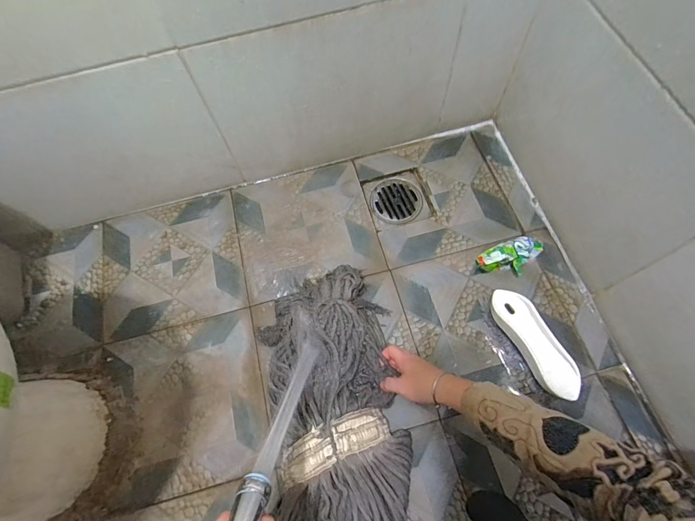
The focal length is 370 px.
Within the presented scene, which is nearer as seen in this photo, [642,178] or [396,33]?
[642,178]

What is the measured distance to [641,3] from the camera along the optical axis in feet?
1.345

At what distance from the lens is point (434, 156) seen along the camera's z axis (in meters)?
0.750

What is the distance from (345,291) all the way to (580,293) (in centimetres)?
39.1

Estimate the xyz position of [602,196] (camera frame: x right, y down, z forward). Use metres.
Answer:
(0.360, -0.090, 0.524)

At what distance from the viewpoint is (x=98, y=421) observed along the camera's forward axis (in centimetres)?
52.5

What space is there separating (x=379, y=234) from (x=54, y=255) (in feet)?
2.006

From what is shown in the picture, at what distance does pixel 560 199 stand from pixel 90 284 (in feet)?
2.723

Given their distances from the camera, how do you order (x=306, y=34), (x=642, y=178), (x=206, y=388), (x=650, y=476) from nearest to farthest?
(x=650, y=476) → (x=642, y=178) → (x=306, y=34) → (x=206, y=388)

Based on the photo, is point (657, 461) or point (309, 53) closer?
point (657, 461)

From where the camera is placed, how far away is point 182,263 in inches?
26.74

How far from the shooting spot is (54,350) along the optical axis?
0.623 m

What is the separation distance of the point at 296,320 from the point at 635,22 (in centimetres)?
56.1

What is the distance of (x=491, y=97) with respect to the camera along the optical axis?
72.4cm

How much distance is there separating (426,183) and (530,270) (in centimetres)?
25.0

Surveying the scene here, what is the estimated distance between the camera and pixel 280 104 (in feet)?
1.962

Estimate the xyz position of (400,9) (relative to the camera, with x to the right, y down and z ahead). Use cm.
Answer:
(7.3, -34.4, 50.8)

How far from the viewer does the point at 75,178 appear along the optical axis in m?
0.630

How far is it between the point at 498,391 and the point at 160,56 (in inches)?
23.23

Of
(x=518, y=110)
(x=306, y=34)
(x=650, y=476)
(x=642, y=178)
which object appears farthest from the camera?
(x=518, y=110)

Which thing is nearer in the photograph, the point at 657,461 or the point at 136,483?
the point at 657,461

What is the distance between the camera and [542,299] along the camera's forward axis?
62.0 cm

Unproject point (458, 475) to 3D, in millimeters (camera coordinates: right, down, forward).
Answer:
(157, 304, 524)
